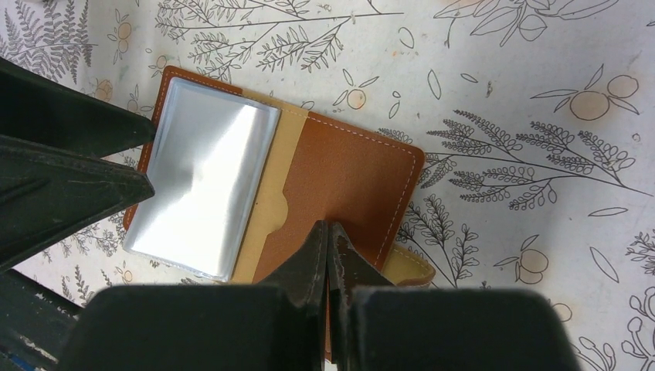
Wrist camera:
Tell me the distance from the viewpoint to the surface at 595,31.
About 11.7 centimeters.
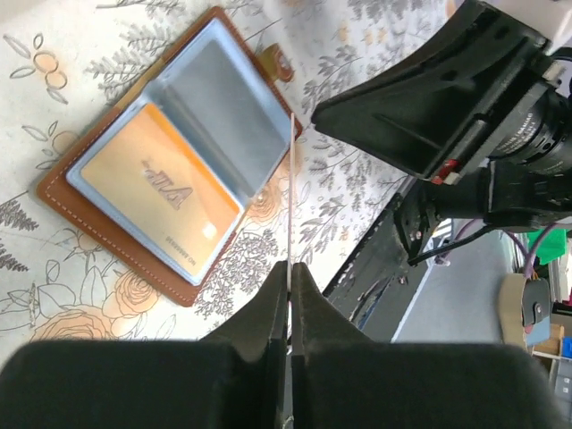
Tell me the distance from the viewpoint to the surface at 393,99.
About 21.9 centimeters.
